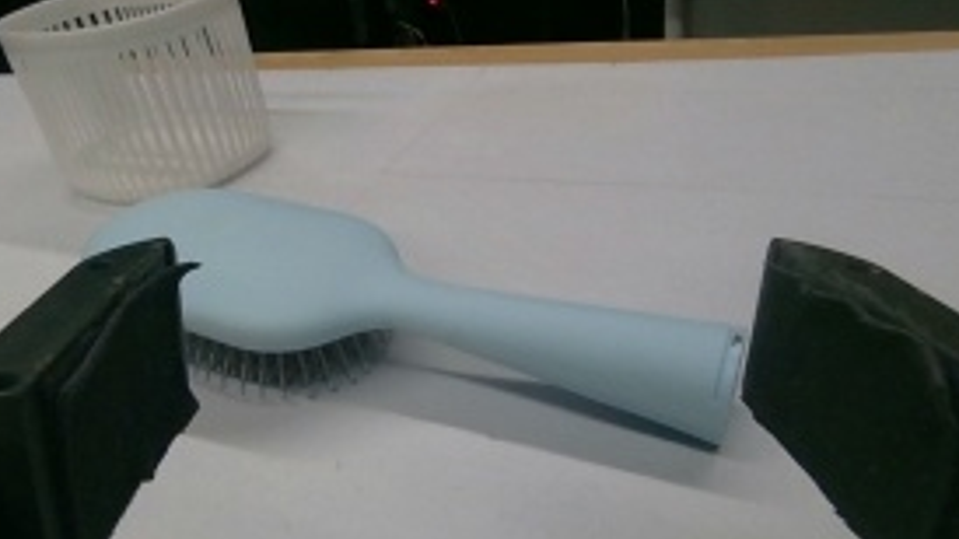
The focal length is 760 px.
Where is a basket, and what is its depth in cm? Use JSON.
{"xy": [124, 50], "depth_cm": 34.3}
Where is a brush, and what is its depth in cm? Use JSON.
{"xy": [299, 292], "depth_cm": 23.0}
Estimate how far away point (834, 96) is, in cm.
35.0
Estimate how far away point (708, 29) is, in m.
1.57
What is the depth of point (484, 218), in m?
0.32
